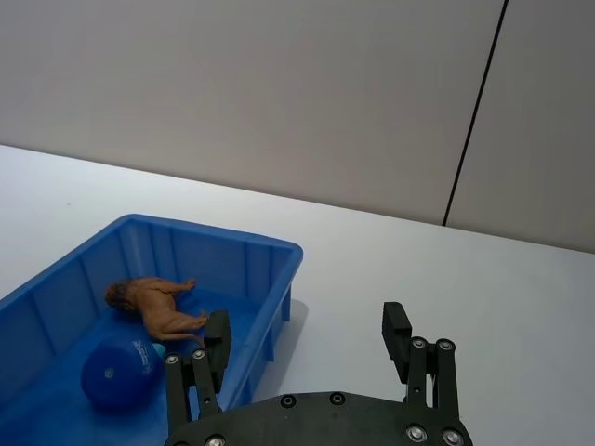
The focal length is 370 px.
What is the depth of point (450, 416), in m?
0.10
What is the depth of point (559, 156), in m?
0.43
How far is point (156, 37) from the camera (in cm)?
50.5
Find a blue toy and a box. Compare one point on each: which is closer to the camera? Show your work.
Blue toy: pixel (115, 371), depth ≈ 24.2 cm
Box: pixel (275, 251), depth ≈ 31.4 cm
Depths: 24.2 < 31.4
Closer to the camera: blue toy
